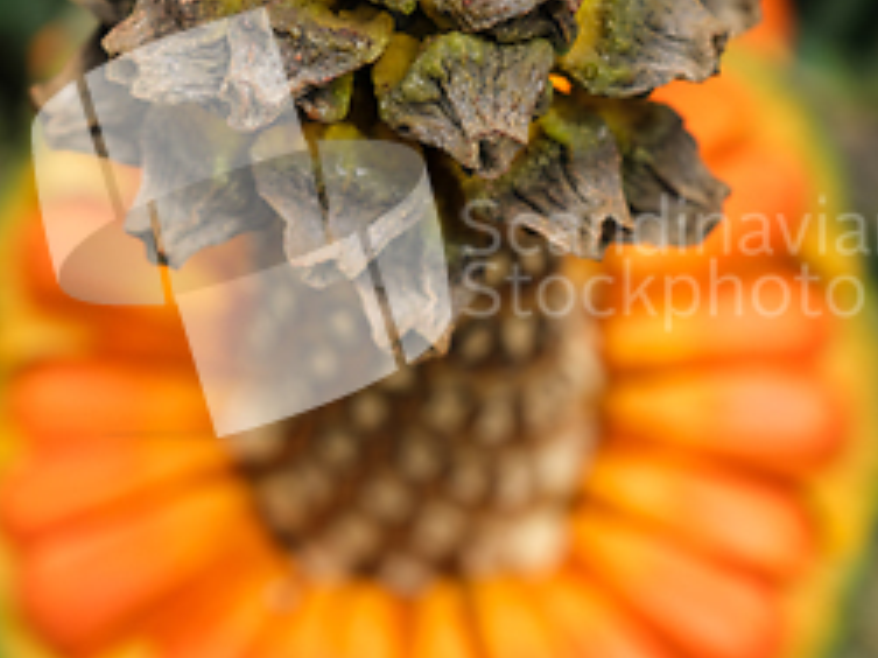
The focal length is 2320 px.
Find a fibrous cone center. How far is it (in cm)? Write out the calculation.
Position in the image: (445, 446)
Endpoints: (299, 558), (589, 337)
Span in the image = sqrt((589 - 299)**2 + (558 - 337)**2) = 365 px
True span ~ 7.2 cm
Depth = focal length * true span / span in the image = 2320 * 7.2 / 365 = 45.8 cm
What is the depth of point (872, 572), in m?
0.507
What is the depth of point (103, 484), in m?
0.503
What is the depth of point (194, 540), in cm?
49.9
